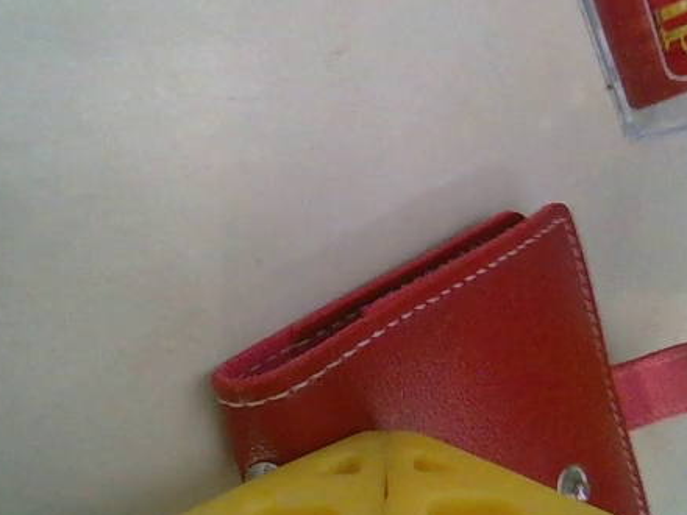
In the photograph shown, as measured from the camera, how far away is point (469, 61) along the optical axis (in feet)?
0.412

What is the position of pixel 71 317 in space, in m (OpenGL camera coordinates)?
(-0.033, -0.007, -0.076)

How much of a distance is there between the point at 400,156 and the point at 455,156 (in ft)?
0.052

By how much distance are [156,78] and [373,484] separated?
2.34 inches

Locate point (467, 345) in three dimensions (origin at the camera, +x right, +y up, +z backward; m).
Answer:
(0.021, -0.015, -0.102)

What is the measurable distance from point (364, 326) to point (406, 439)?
0.017m

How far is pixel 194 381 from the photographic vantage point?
0.086 metres

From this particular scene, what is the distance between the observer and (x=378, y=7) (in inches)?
4.30

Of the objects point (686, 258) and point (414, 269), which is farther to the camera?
point (686, 258)

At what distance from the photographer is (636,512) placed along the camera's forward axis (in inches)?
5.19

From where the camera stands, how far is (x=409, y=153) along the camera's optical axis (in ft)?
0.373

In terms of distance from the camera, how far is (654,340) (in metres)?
0.179

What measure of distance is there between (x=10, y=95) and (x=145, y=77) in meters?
0.017

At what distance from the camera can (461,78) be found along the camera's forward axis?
12.4cm

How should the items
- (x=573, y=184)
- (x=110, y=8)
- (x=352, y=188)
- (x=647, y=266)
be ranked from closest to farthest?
(x=110, y=8) < (x=352, y=188) < (x=573, y=184) < (x=647, y=266)

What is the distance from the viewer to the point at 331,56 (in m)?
0.102

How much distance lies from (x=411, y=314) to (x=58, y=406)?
50 mm

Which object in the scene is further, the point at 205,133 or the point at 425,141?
the point at 425,141

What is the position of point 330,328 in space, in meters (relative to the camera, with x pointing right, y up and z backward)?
(-0.002, -0.011, -0.098)

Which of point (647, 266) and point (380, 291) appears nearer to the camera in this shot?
point (380, 291)

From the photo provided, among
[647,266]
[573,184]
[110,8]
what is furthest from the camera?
[647,266]

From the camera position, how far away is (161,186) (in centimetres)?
8.3

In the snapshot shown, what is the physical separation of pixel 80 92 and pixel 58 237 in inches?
0.72
